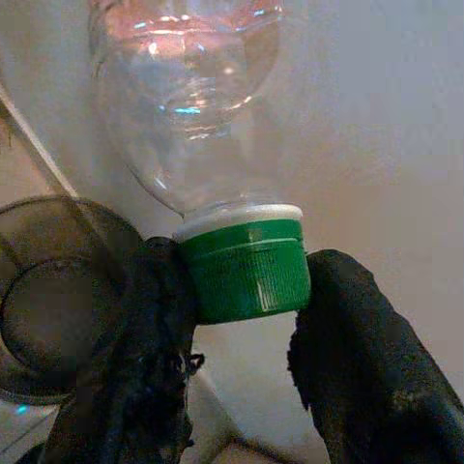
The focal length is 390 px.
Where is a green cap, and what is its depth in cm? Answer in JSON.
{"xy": [248, 268], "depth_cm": 7.7}
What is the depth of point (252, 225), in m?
0.078
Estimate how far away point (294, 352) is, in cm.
9.2
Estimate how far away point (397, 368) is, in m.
0.061
